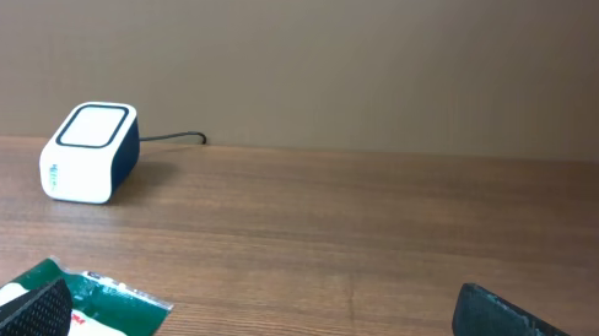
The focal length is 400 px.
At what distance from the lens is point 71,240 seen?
0.391 m

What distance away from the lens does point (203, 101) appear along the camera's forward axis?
599 mm

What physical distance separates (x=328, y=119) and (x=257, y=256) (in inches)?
11.48

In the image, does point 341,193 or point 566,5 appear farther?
point 566,5

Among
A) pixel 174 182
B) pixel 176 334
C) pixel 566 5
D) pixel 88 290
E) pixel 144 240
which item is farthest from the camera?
pixel 566 5

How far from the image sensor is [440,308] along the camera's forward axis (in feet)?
1.166

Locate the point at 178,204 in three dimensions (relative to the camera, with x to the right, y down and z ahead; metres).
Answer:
(-0.145, 0.043, 0.468)

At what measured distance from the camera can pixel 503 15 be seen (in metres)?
0.561

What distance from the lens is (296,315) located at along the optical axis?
0.333 meters

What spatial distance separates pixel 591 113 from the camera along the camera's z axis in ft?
2.076

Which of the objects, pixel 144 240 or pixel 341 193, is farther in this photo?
pixel 341 193

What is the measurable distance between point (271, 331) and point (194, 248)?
0.416ft

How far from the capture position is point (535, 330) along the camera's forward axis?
7.4cm

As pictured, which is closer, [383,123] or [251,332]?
[251,332]

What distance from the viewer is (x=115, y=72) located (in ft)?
1.877

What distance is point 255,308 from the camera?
336 millimetres

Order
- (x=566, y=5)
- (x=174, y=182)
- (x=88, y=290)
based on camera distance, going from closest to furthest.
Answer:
(x=88, y=290) → (x=174, y=182) → (x=566, y=5)

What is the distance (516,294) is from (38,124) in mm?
683

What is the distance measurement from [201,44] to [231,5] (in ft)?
0.230

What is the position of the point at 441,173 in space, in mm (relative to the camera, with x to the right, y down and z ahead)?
(202, 7, 595)

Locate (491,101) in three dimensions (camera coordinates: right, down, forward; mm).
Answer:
(285, -101, 618)

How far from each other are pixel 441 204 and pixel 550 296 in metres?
0.158

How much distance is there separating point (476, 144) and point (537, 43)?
0.163 meters
